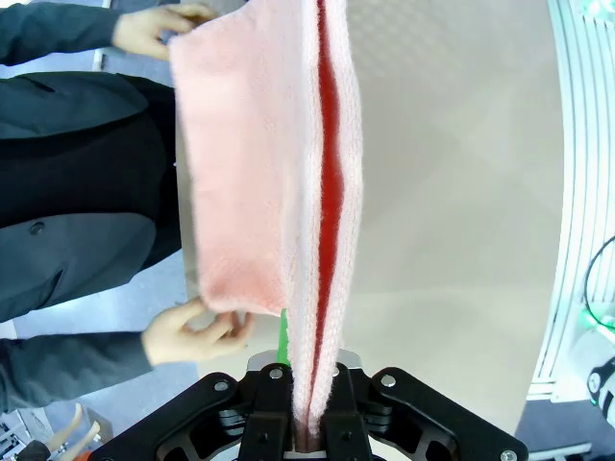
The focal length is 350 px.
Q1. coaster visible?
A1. No.

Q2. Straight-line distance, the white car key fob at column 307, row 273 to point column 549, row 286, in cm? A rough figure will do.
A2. Not visible.

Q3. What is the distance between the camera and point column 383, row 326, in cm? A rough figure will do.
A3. 50

